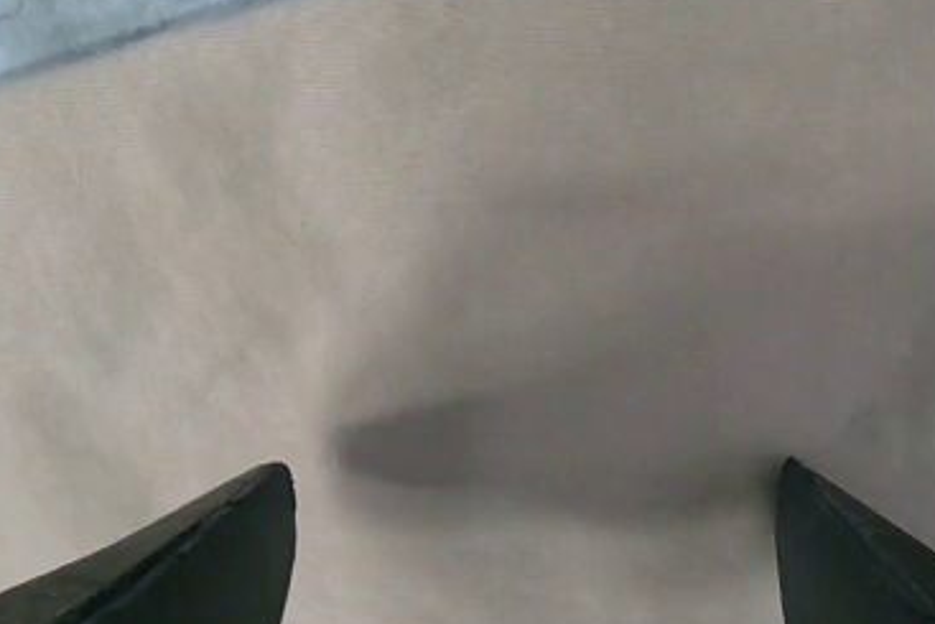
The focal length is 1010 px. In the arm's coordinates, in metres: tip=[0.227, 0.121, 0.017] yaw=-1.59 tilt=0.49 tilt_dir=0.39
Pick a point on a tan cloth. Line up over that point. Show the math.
Tan cloth: at (915, 156)
Where the gripper would land: (544, 461)
Gap right in the image ≈ 0.049 m
Gap up in the image ≈ 0.050 m
Image right, in the arm's axes = (cos(yaw), sin(yaw)) = (cos(-1.59), sin(-1.59)) = (-0.019, -1.000)
Image up, in the arm's axes = (-sin(yaw), cos(yaw)) = (1.000, -0.019)
Move = gap right × image right + gap up × image up = 0.049 × (-0.019, -1.000) + 0.050 × (1.000, -0.019) = (0.049, -0.050) m
New position = tip + move = (0.227, 0.121) + (0.049, -0.050) = (0.276, 0.071) m
Distance to move = √(0.049² + (-0.050)²) = 0.070 m
Lined up already (within 0.02 m)? 0.070 ≥ 0.02, so no
